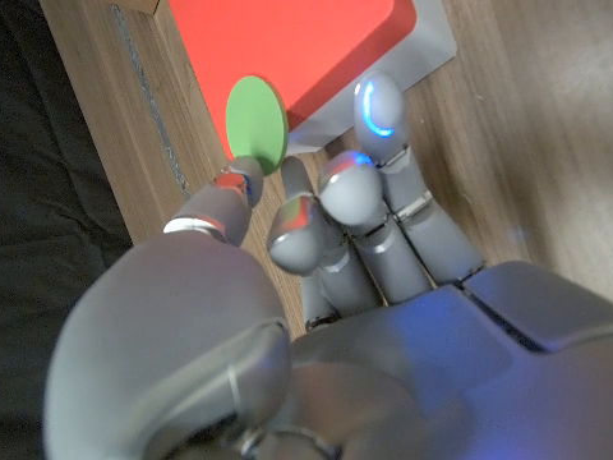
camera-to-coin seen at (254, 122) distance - 143 millimeters
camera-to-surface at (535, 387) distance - 48 millimeters
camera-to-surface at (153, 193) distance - 452 millimeters
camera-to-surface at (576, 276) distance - 136 millimeters
